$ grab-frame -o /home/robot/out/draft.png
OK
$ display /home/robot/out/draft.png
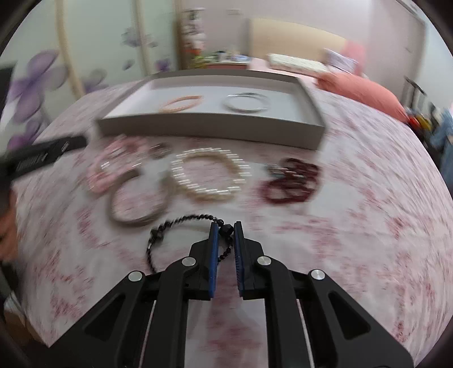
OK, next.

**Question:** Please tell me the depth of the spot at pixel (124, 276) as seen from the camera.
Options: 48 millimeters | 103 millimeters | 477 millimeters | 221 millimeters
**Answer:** 103 millimeters

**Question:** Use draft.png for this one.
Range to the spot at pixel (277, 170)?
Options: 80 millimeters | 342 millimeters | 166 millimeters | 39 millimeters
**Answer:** 166 millimeters

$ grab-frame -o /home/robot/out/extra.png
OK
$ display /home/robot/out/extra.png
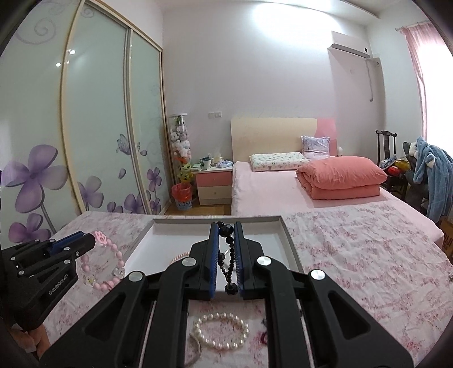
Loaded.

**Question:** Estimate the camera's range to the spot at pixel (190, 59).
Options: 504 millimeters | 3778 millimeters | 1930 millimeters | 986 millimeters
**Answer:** 1930 millimeters

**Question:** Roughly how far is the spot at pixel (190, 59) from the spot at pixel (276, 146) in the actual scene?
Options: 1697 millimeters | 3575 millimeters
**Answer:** 1697 millimeters

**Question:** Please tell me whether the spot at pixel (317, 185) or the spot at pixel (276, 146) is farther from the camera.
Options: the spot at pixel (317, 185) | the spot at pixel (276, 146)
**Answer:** the spot at pixel (276, 146)

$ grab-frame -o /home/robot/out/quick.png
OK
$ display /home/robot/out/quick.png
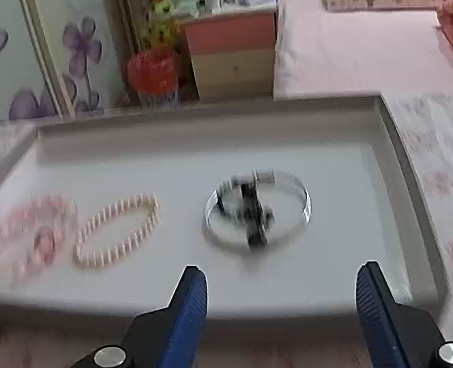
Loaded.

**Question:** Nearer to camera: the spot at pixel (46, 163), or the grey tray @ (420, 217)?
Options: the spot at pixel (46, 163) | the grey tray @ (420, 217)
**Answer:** the grey tray @ (420, 217)

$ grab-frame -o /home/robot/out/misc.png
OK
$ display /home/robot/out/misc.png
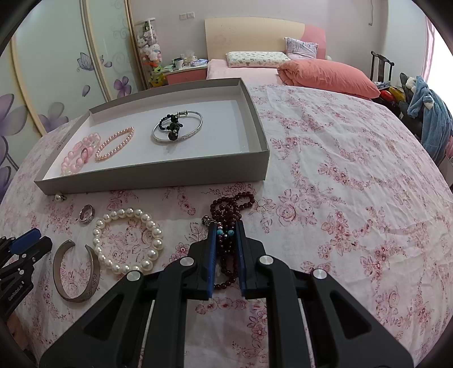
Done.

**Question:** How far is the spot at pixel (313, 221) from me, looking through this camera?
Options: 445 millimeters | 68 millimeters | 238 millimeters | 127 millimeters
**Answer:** 127 millimeters

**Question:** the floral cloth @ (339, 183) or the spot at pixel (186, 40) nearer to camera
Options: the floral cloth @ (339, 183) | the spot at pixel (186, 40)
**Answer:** the floral cloth @ (339, 183)

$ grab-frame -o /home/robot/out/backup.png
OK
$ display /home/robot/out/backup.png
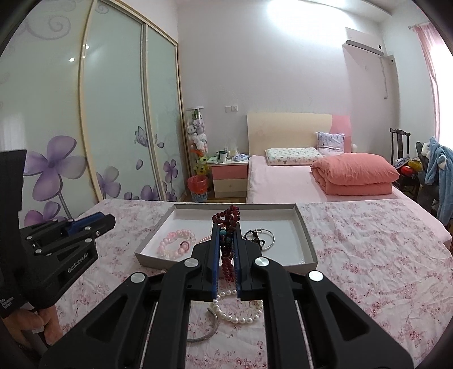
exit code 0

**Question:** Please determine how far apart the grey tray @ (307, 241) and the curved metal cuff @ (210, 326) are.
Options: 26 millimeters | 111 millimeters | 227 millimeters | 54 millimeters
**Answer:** 227 millimeters

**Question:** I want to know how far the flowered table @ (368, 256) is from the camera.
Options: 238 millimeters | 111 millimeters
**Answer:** 238 millimeters

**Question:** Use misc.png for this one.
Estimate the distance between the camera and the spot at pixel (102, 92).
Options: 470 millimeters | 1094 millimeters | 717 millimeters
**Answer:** 1094 millimeters

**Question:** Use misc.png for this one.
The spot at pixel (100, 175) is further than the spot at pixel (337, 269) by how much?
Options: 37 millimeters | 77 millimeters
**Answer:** 37 millimeters

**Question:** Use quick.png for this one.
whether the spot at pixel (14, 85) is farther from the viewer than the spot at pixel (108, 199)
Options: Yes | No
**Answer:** Yes

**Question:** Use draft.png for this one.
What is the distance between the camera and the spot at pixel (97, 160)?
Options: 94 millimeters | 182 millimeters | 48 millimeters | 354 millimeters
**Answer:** 182 millimeters

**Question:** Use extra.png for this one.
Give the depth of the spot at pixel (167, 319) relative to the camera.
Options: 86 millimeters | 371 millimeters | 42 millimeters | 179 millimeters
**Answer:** 42 millimeters

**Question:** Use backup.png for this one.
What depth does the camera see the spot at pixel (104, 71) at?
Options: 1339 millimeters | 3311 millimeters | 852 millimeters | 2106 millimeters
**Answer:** 852 millimeters

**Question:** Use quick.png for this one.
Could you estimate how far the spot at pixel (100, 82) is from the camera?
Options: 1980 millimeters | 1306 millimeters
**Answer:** 1980 millimeters

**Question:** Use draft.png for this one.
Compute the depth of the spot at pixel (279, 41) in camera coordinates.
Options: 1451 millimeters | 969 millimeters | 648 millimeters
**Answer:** 1451 millimeters

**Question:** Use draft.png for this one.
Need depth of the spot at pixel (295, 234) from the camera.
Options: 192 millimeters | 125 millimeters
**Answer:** 125 millimeters

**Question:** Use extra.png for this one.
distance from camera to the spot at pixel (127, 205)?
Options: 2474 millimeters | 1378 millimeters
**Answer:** 1378 millimeters

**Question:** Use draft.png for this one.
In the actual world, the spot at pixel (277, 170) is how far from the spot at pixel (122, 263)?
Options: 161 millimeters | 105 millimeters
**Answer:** 161 millimeters

